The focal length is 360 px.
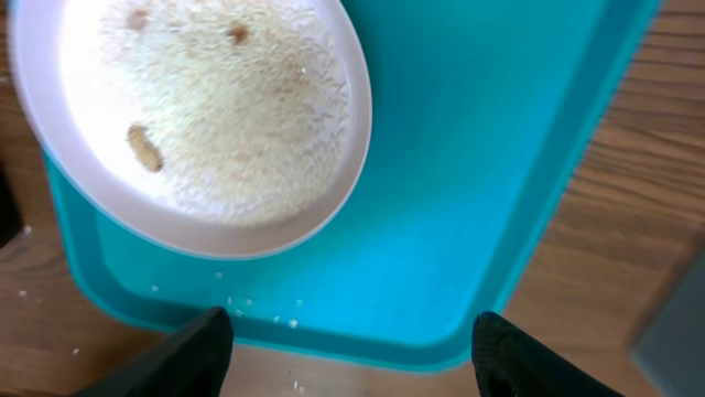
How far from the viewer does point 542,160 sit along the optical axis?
8.11 inches

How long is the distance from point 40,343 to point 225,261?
0.21 m

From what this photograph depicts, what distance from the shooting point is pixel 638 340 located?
26.5 cm

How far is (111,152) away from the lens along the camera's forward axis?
21.6 cm

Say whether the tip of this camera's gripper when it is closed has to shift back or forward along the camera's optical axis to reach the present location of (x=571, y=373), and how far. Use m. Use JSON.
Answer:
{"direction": "back", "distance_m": 0.033}

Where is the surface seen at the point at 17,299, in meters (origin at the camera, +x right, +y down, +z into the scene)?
(-0.276, 0.081, 0.290)

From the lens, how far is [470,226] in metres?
0.23

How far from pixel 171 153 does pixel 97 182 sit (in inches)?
1.99

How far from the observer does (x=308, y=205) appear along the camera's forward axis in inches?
8.88

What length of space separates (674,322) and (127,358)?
1.416 ft

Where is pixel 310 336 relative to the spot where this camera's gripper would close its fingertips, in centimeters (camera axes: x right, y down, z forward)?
(-3.4, 7.5, 18.8)

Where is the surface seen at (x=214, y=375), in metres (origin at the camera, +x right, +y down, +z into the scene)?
(-0.033, 0.042, 0.084)

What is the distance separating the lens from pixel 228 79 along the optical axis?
189 millimetres

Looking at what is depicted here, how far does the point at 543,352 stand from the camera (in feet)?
0.23

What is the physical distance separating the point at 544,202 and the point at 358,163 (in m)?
0.12

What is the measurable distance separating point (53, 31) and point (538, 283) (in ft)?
1.08

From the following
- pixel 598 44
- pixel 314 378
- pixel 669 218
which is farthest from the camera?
pixel 314 378

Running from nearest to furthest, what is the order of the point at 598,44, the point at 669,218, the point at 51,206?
the point at 598,44 < the point at 669,218 < the point at 51,206

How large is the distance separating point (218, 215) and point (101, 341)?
0.19 metres

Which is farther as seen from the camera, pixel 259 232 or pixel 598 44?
pixel 259 232

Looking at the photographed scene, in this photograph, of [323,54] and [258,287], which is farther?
[258,287]

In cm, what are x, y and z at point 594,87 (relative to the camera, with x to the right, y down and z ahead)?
(12.5, -5.8, 18.4)

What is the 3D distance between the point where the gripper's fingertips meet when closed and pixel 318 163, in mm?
131

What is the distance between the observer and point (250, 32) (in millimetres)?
180

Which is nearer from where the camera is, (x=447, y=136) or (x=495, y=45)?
(x=495, y=45)

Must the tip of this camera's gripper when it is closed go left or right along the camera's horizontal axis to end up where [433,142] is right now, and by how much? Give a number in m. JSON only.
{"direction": "right", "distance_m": 0.047}

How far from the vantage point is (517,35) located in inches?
7.10
